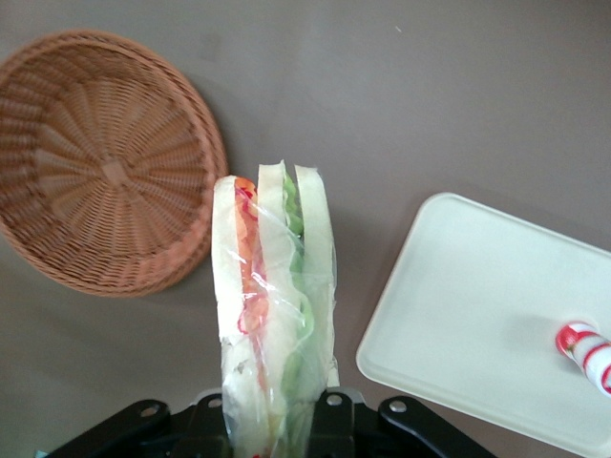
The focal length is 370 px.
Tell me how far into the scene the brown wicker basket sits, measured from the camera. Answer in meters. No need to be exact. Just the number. 0.44
